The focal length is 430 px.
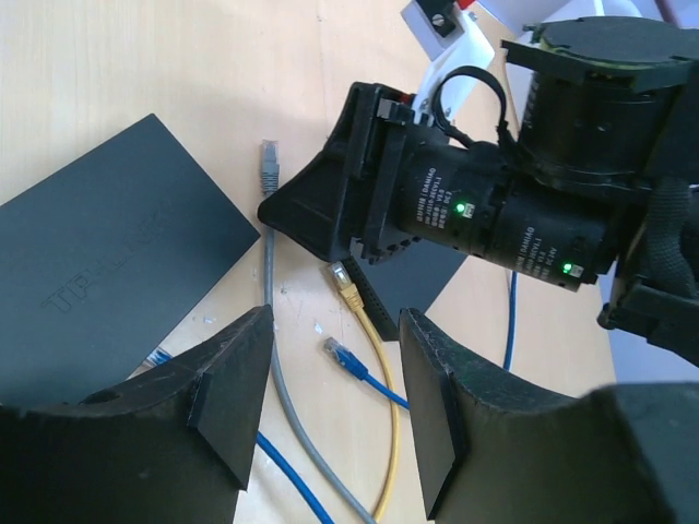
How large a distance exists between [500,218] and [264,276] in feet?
0.565

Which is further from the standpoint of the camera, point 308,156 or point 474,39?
point 308,156

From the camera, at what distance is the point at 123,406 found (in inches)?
2.58

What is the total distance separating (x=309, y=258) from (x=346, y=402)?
0.387 ft

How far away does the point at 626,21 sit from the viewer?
6.50 inches

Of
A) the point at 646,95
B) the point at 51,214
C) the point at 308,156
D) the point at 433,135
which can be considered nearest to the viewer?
the point at 646,95

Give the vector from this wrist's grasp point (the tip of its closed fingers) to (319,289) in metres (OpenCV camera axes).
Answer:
(-0.020, 0.001, 0.192)

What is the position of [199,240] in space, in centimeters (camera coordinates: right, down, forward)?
(-9.2, -1.7, 25.5)

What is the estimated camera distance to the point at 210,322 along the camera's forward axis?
0.277 meters

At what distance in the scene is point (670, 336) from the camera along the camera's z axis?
0.581ft

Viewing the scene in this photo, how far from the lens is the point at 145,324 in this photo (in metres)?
0.227

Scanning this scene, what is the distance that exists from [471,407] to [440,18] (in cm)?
21.5

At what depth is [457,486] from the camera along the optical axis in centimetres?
7.2

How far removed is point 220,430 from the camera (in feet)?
0.295

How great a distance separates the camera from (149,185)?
24.2 cm

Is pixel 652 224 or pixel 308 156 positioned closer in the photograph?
pixel 652 224

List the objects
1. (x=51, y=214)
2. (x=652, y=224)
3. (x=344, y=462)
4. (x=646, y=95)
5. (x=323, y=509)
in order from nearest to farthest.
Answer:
(x=646, y=95) < (x=652, y=224) < (x=51, y=214) < (x=323, y=509) < (x=344, y=462)

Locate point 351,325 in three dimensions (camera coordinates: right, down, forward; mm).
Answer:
(-1, 48, 355)

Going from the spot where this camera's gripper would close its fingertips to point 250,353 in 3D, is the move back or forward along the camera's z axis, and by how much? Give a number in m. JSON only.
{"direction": "back", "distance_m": 0.034}

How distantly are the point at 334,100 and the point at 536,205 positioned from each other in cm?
25.1

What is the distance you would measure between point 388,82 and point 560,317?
0.414 meters

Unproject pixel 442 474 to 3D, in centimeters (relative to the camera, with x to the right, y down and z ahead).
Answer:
(1.7, 3.9, 8.0)

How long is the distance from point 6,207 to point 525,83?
641 mm

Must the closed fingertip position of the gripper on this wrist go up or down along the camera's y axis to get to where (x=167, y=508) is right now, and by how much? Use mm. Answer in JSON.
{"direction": "down", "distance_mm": 24}

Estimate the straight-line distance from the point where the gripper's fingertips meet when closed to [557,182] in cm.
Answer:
10.9

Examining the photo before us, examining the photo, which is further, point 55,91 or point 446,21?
point 55,91

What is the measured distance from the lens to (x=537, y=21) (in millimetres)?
669
